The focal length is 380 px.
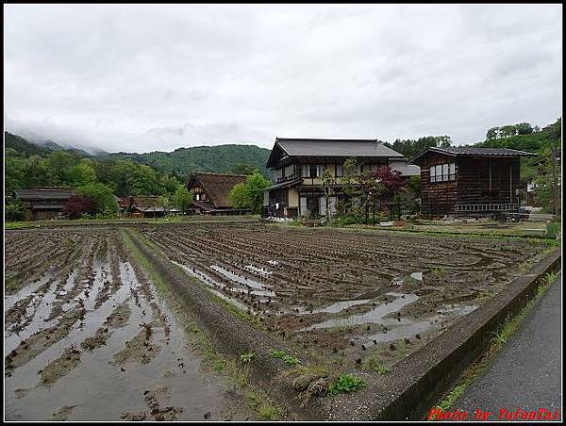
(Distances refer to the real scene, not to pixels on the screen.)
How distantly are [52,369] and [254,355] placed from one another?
76.3 inches

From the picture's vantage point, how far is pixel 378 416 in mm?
2582

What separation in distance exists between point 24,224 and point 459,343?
3454cm

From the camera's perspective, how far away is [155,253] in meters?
12.0

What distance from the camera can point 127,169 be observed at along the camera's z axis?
7225cm

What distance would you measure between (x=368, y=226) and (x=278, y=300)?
51.7 ft

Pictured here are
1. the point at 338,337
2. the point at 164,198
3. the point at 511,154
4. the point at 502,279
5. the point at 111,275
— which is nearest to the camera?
the point at 338,337

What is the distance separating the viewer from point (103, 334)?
15.5ft

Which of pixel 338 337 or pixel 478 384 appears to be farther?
pixel 338 337

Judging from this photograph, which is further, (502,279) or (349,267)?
(349,267)

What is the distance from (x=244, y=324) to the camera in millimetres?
4621

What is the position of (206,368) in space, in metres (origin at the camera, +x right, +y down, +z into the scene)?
(-0.75, 1.51, 3.75)

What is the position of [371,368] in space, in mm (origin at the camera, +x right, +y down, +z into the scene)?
(762, 1349, 3316)

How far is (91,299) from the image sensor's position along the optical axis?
660 cm

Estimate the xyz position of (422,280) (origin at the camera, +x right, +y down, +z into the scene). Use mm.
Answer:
(2684, 1301, 7402)

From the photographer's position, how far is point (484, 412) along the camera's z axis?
2.86m

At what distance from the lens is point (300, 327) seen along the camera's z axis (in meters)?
4.75

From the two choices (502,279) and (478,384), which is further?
(502,279)

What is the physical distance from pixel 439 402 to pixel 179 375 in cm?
227

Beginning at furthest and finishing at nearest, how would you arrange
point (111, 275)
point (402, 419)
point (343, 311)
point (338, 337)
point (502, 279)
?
point (111, 275) → point (502, 279) → point (343, 311) → point (338, 337) → point (402, 419)

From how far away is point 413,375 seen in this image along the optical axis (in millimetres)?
3029

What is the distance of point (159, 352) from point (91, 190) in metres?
42.8

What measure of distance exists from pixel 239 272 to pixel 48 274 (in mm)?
4615
